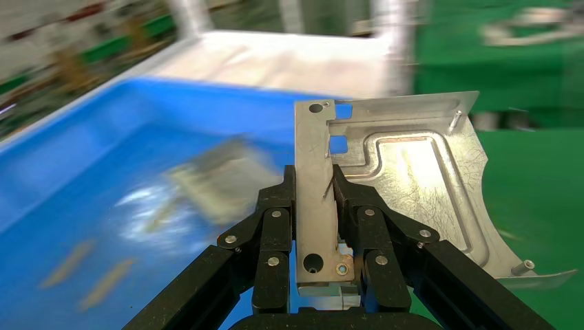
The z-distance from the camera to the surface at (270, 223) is 0.115 metres.
